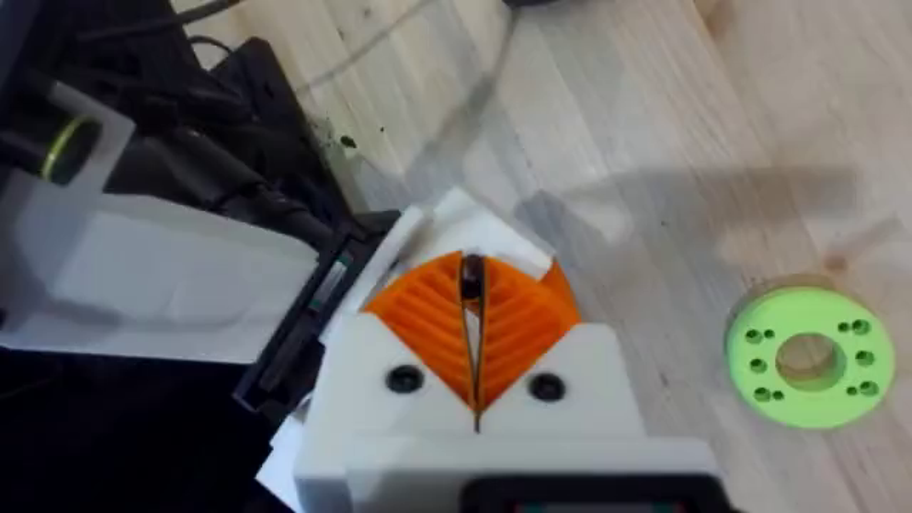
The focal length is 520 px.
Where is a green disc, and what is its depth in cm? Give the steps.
Pixel: (818, 403)
Edge pixels: (810, 287), (810, 428)
Size in pixels = 428 - 287 = 141 px
Physical size: about 8.9 cm
Distance = focal length * physical size / size in pixels = 520 * 8.9 / 141 = 32.8 cm
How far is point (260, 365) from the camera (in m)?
0.220
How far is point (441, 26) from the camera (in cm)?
38.6
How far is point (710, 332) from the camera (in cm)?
35.7
